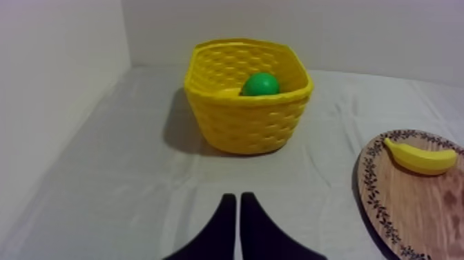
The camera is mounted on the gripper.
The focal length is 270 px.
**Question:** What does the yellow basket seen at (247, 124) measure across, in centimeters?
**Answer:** 16.3 centimeters

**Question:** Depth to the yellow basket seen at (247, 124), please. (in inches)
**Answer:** 13.5 inches

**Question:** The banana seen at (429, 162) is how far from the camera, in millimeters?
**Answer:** 325 millimeters

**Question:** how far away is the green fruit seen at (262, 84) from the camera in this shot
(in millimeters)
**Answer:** 478 millimeters

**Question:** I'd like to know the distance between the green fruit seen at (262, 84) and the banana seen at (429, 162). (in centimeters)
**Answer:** 31.9 centimeters

